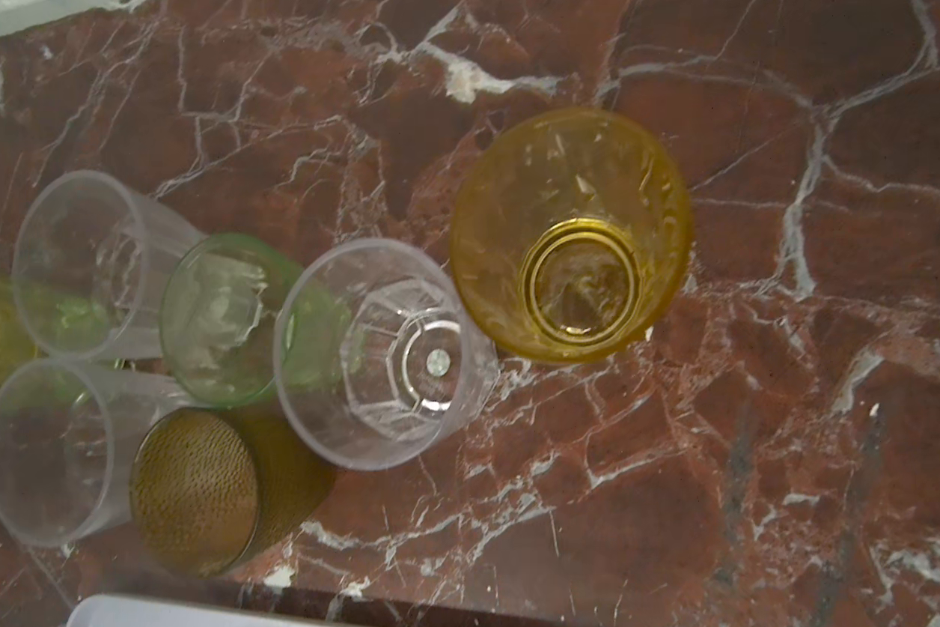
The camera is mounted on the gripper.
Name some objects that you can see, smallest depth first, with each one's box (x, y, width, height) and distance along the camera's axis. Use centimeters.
- amber textured cup: [130, 407, 206, 171], 22.9 cm
- clear plastic cup: [12, 171, 192, 189], 27.2 cm

